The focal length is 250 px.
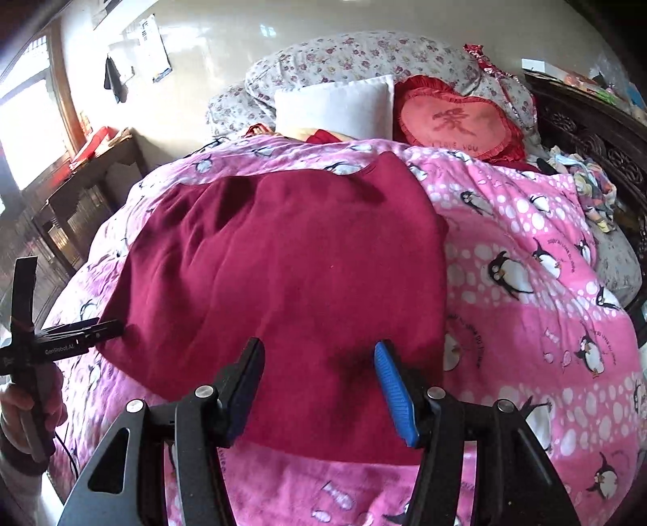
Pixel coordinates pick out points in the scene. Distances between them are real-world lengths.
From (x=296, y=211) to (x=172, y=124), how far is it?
1.609 metres

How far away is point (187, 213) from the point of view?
0.278 metres

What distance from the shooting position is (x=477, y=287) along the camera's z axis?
185 millimetres

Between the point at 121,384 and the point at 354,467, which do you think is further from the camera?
the point at 121,384

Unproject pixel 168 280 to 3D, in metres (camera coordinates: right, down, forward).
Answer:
(-0.154, 0.001, 0.222)

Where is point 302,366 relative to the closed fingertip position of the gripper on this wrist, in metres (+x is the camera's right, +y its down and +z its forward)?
(-0.011, 0.017, 0.016)

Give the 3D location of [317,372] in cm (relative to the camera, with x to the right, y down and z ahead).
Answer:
(-0.1, 5.5, 14.0)

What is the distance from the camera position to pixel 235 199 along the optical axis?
26.2 cm

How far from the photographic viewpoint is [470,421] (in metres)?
0.062

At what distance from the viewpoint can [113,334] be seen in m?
0.195

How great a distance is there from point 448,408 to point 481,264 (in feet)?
0.579

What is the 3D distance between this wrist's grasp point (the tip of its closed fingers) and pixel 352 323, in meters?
0.031

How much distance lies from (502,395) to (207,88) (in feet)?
5.221

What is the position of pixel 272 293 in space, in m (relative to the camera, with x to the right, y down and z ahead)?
(-0.034, 0.011, 0.180)

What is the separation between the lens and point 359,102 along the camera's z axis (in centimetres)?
58.4

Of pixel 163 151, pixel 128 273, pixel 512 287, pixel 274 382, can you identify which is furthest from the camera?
pixel 163 151

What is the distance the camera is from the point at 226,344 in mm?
174

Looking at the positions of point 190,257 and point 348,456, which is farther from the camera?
point 190,257

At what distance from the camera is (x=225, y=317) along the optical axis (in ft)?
0.615

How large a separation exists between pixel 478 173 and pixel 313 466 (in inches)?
16.39

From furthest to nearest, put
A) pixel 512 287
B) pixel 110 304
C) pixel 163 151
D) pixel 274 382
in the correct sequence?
pixel 163 151 > pixel 110 304 > pixel 512 287 > pixel 274 382

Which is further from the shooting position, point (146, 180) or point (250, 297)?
point (146, 180)

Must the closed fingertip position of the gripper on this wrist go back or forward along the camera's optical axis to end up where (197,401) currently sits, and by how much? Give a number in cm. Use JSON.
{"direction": "back", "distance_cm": 6.3}

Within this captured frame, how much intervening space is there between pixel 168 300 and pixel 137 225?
229mm

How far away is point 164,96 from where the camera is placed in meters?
1.006

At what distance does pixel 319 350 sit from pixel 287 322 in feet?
0.100

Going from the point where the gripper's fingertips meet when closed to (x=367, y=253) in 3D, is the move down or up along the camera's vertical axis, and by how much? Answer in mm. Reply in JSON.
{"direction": "up", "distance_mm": 54}
